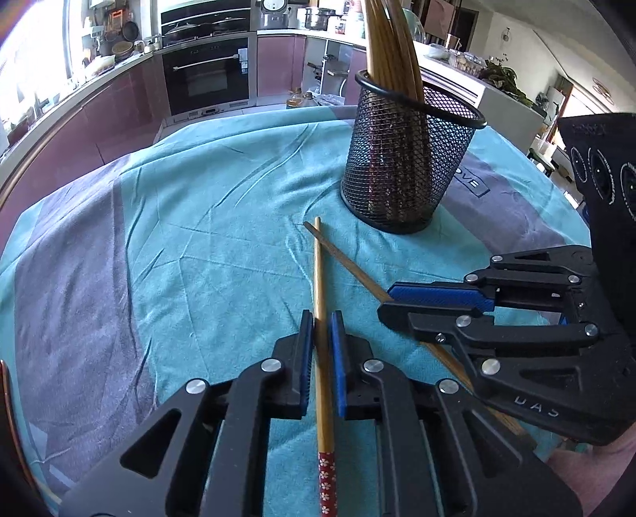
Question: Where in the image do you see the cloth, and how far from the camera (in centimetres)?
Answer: (223,223), 16 cm

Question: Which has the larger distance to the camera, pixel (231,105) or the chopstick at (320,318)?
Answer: pixel (231,105)

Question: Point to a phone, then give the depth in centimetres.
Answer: Not in this picture

